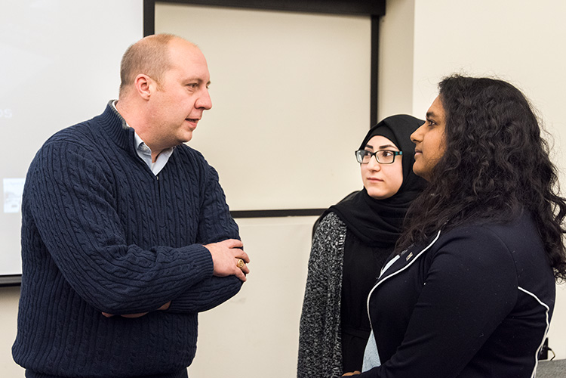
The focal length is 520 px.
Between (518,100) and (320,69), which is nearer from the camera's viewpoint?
(518,100)

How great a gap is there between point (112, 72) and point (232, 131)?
0.74 metres

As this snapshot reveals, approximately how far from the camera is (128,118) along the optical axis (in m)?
1.50

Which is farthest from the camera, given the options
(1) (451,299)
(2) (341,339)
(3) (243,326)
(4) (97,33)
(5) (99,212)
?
(3) (243,326)

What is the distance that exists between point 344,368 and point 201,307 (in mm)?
753

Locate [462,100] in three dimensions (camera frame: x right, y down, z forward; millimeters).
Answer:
(422, -209, 1234)

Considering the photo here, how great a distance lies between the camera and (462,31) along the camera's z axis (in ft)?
9.32

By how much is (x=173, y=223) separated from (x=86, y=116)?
41.7 inches

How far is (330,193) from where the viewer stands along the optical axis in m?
3.02

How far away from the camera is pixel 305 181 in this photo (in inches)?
117

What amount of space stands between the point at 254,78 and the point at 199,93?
1.37 m

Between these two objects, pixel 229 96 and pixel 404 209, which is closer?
pixel 404 209

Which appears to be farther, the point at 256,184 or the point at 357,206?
the point at 256,184

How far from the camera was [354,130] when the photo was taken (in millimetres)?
3055

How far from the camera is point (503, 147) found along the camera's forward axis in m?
1.16

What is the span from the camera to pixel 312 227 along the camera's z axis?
291 cm

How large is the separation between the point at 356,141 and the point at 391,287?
6.22 ft

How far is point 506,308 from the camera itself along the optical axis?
1.06 metres

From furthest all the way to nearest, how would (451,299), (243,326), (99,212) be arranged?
(243,326), (99,212), (451,299)

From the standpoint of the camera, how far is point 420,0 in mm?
2773

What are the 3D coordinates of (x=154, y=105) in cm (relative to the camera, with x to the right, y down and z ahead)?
(-36, -23, 147)

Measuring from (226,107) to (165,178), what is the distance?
4.46 feet

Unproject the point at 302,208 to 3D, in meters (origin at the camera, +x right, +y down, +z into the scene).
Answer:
(0.11, 0.11, 2.95)
